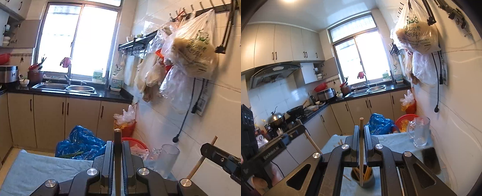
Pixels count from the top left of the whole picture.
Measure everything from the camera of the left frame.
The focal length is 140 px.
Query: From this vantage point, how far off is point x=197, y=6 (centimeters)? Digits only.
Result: 57.5
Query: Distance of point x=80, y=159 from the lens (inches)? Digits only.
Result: 26.1
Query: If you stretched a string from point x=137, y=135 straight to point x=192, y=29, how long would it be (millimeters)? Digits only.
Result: 1025
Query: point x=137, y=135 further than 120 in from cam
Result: No
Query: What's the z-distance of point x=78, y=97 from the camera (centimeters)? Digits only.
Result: 134.2
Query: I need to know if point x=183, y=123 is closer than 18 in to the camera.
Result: No
